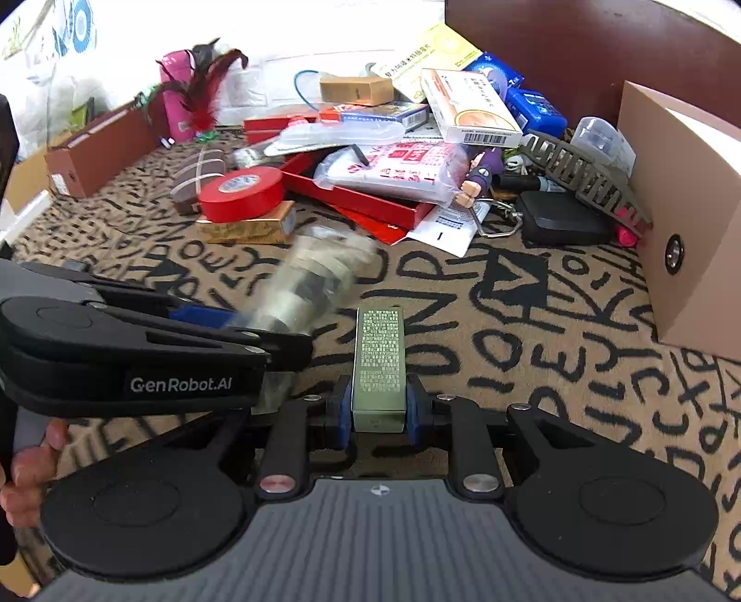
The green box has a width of 21 mm.
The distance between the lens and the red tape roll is 250 mm.
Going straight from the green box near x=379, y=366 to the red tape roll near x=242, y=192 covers 192 mm.
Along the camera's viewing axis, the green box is 136 mm out.
